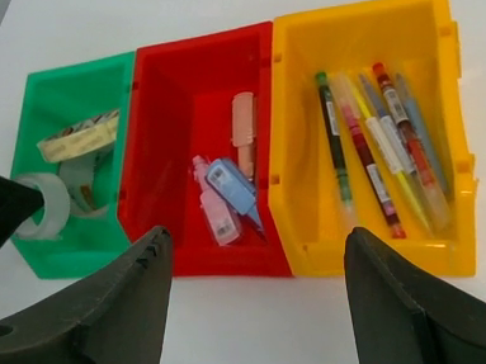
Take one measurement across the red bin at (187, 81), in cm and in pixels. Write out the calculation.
Actual size ~ 17.7 cm
Edge pixels: (189, 40), (206, 274)
Apparent size = sqrt((206 - 189)**2 + (274 - 40)**2) = 235 px
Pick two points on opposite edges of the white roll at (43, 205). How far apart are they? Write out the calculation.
Actual size ~ 5.1 cm
Edge pixels: (43, 173), (43, 239)
Apparent size = 239 - 173 = 66 px
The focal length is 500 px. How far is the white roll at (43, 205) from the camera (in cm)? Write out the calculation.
Depth = focal length * actual size / apparent size = 500 * 5.1 / 66 = 38.6 cm
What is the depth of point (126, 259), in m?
0.115
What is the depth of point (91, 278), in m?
0.103
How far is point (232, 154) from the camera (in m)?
0.425
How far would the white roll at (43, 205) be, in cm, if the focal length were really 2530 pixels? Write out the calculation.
Depth = focal length * actual size / apparent size = 2530 * 5.1 / 66 = 195.5 cm
